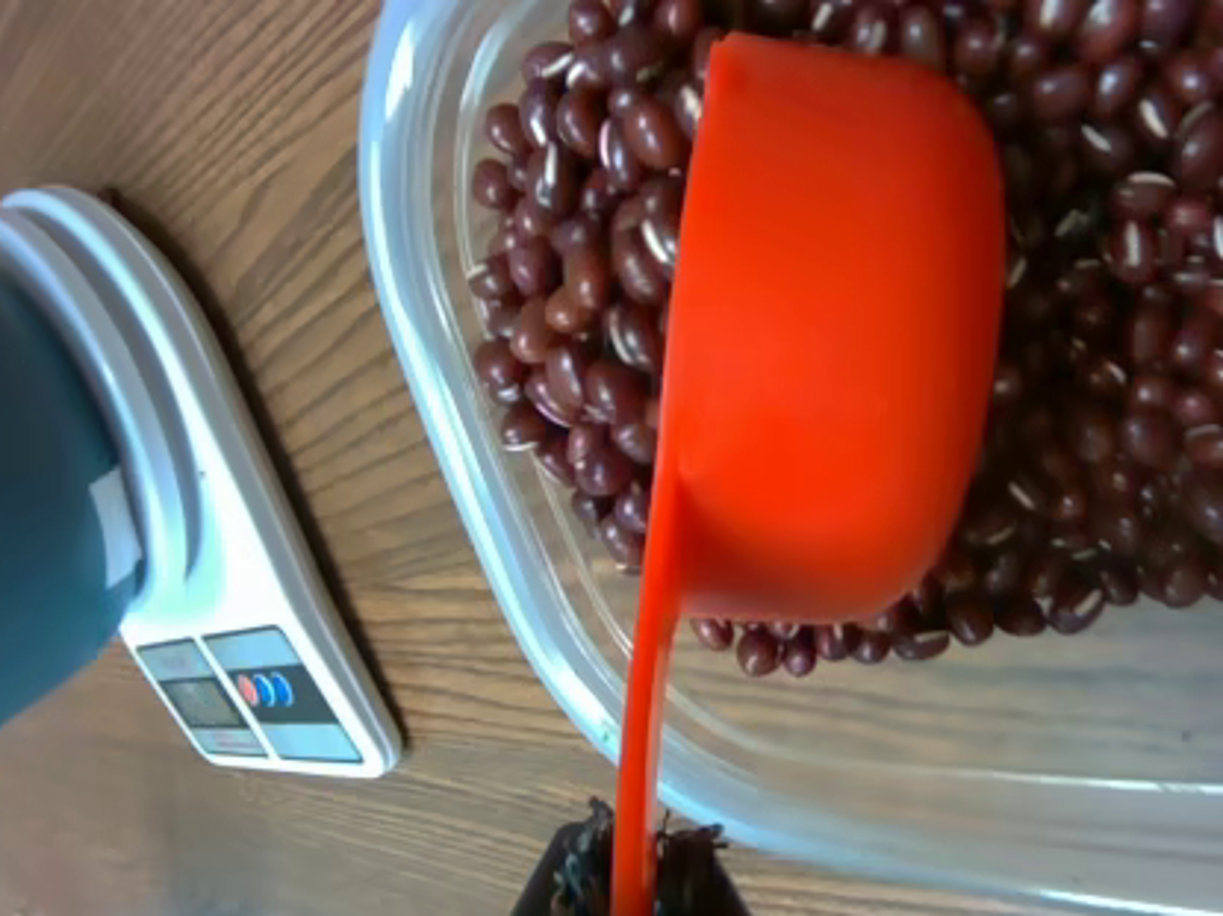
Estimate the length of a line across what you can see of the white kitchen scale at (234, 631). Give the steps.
Actual size ≈ 21.3 cm
Edges: (31, 189), (301, 772)
Size in pixels = √((301 − 31)² + (772 − 189)²) = 642 px
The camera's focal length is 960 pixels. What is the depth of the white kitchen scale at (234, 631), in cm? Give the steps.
Depth = focal length × actual size ÷ size in pixels = 960 × 21.3 ÷ 642 = 31.9 cm
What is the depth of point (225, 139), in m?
0.264
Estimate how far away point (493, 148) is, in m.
0.118
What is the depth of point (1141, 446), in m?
0.116
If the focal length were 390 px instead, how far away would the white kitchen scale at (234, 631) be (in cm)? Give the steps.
Depth = focal length × actual size ÷ size in pixels = 390 × 21.3 ÷ 642 = 12.9 cm
